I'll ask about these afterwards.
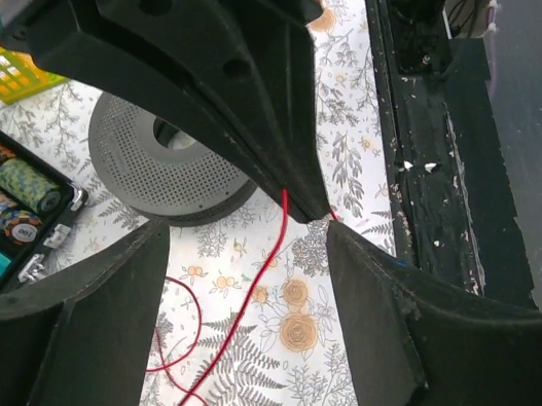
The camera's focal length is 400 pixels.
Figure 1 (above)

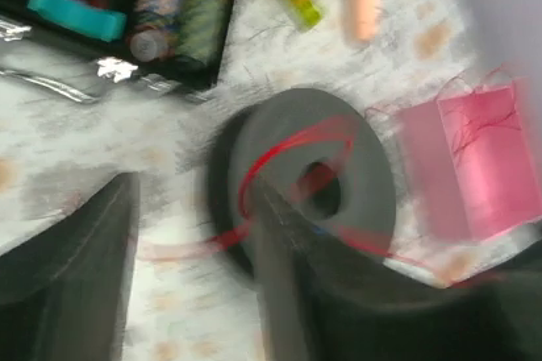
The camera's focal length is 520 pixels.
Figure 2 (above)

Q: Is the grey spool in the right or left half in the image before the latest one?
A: left
